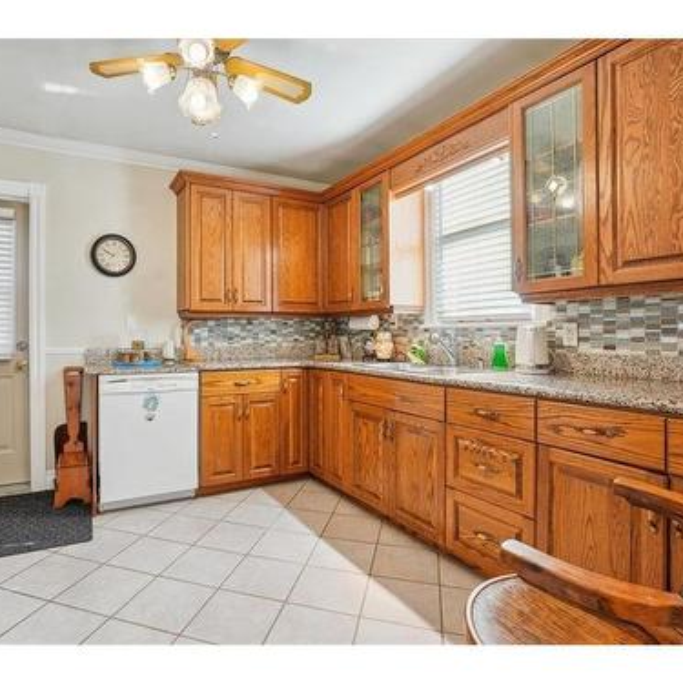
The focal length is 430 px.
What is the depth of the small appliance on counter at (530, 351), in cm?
221.7
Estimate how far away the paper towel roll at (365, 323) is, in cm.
357.8
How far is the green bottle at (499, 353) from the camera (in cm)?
250.6
